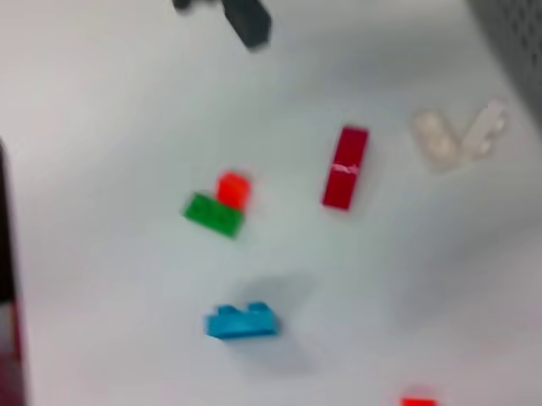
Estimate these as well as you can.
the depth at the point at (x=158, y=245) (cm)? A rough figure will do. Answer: The depth is 29 cm.
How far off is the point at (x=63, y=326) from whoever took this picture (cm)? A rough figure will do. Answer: Around 28 cm.
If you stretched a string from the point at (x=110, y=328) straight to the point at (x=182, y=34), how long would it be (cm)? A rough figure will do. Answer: Roughly 19 cm.
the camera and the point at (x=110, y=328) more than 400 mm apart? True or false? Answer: false
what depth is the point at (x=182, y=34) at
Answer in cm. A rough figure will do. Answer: It's roughly 34 cm from the lens.
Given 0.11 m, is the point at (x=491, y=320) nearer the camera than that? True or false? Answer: false
